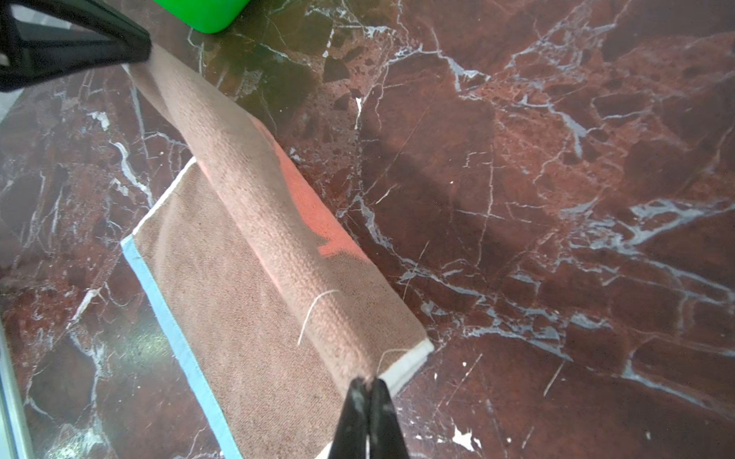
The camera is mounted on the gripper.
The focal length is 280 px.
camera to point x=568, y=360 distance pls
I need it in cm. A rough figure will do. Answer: 15 cm.
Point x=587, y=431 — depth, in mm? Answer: 145 mm.
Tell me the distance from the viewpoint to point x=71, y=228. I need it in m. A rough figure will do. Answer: 0.32 m.
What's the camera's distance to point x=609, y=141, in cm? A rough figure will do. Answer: 17 cm.
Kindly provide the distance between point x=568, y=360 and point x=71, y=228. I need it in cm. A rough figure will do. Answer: 48 cm.
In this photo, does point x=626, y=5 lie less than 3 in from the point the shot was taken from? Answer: No.
